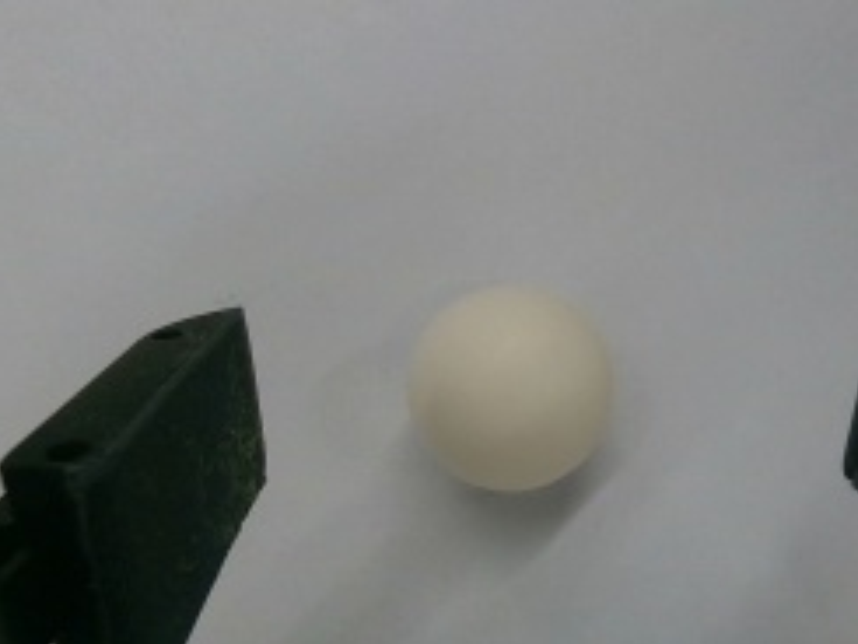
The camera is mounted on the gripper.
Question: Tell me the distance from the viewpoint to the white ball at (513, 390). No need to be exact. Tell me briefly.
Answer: The distance from the camera to the white ball at (513, 390) is 13 cm.

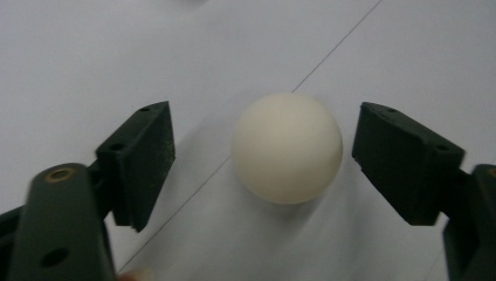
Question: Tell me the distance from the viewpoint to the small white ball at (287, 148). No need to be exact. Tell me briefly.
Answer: The distance from the camera to the small white ball at (287, 148) is 8 cm.

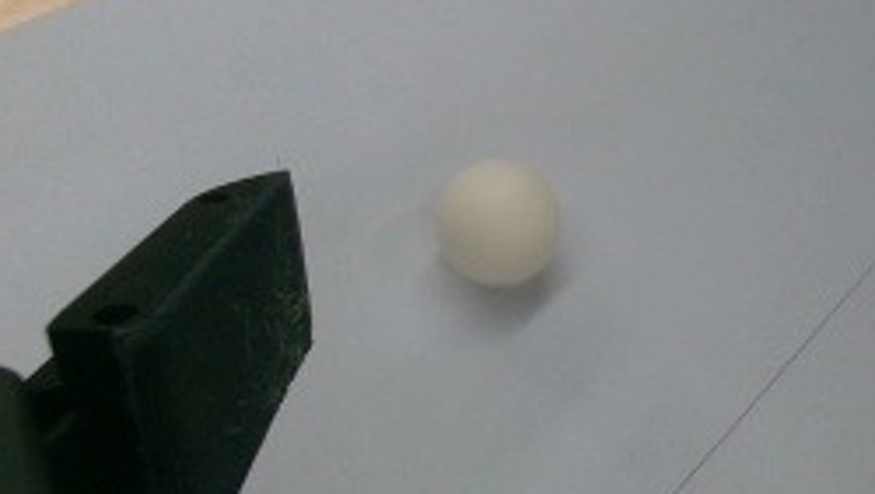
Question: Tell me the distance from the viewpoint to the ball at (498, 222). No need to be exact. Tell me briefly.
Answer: The distance from the camera to the ball at (498, 222) is 23 cm.

